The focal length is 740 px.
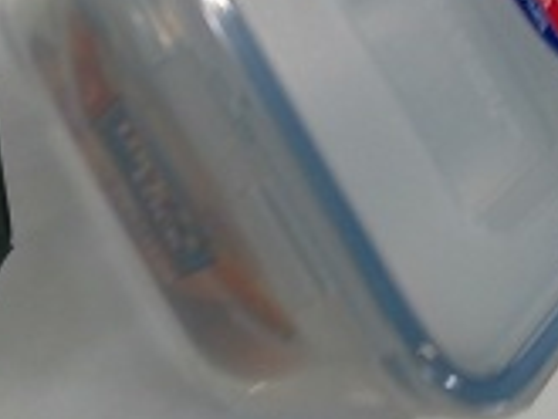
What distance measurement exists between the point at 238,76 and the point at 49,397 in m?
0.077

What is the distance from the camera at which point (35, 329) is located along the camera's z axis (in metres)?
0.144

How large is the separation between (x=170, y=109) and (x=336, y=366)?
4.9 cm

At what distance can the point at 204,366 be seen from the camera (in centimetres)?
16.3

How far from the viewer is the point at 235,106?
0.351 ft

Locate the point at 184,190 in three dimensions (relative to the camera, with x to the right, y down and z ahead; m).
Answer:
(-0.017, -0.003, 0.131)

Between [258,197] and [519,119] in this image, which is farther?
[519,119]

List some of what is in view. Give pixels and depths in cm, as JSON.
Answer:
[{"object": "container", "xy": [333, 96], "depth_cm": 11.3}]

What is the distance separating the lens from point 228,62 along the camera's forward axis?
0.343 feet

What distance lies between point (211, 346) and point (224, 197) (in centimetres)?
5.0

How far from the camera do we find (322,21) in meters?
0.117

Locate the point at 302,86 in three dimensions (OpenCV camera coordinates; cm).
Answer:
(0.3, -1.9, 11.0)

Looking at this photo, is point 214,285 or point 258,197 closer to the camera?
point 258,197

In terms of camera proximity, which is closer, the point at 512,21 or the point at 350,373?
the point at 350,373

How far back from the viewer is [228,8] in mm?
106

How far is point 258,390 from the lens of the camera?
0.169m

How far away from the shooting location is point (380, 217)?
0.112 metres

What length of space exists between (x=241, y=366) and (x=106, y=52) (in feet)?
0.237
